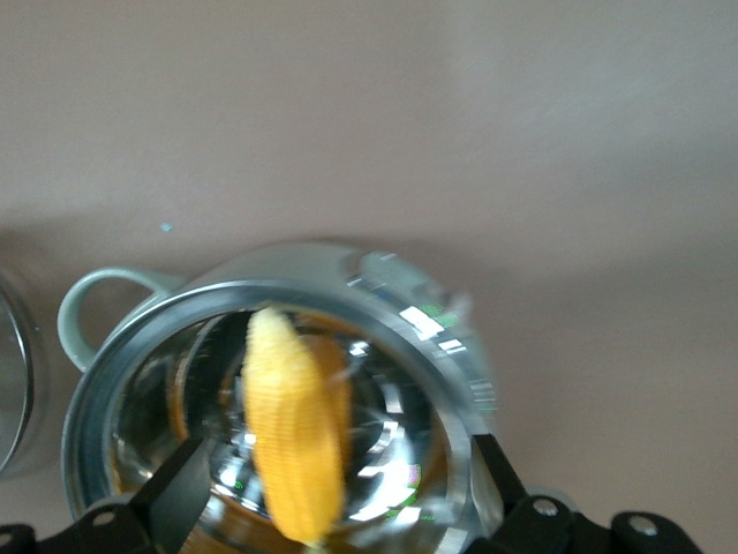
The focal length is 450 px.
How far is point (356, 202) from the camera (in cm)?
33.5
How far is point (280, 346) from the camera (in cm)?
22.7
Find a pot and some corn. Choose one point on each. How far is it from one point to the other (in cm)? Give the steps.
Pot: pixel (321, 287), depth ≈ 21.8 cm
Corn: pixel (293, 418), depth ≈ 24.2 cm
Offset in the image plane ≈ 7.4 cm
Depth offset = 24.2 − 21.8 = 2.4 cm
Total distance = √(offset in the image plane² + depth offset²) = √(7.4² + 2.4²) = 7.8 cm
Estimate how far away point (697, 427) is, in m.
0.351
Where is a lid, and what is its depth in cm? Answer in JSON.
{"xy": [16, 372], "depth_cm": 37.8}
